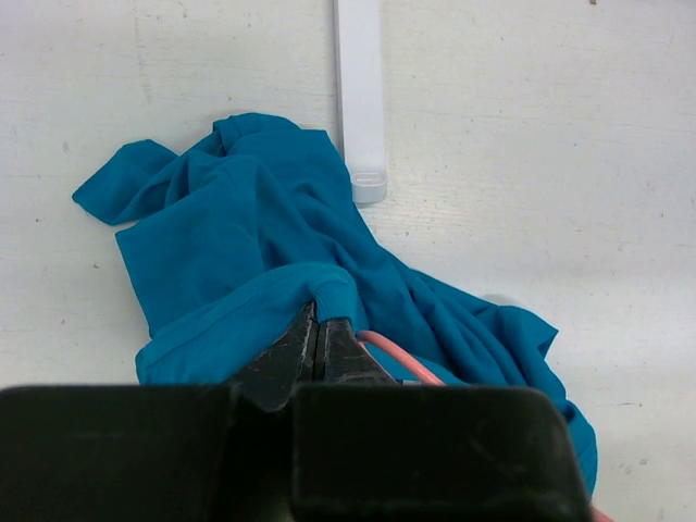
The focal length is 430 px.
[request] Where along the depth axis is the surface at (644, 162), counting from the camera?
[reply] approx. 34.8 centimetres
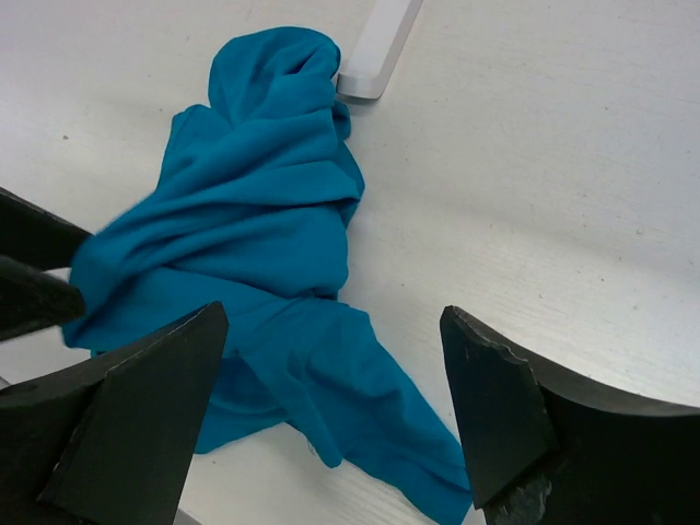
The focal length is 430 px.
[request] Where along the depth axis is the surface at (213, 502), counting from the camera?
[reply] approx. 27.9 centimetres
